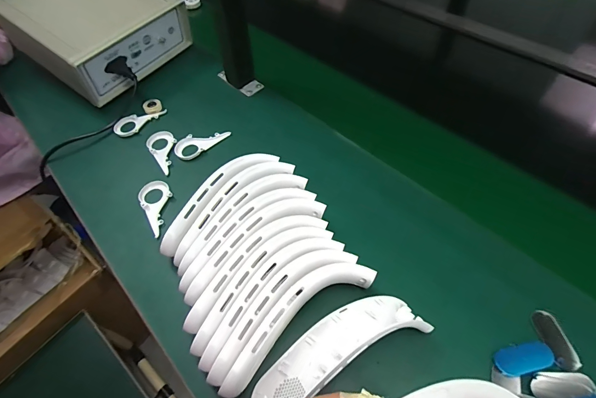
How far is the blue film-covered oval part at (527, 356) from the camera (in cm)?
35.6
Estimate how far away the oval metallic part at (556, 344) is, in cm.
36.3
